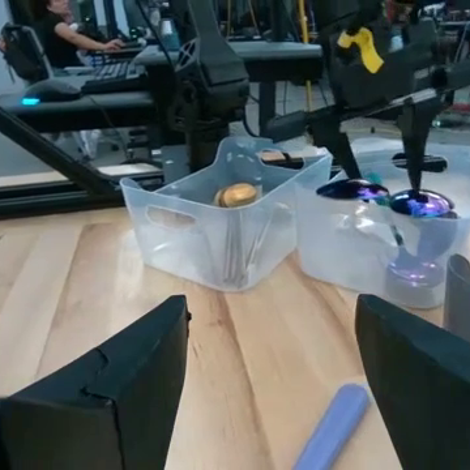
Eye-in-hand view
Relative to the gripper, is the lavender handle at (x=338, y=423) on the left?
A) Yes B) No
B

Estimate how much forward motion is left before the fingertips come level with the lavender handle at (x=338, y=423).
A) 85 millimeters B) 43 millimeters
A

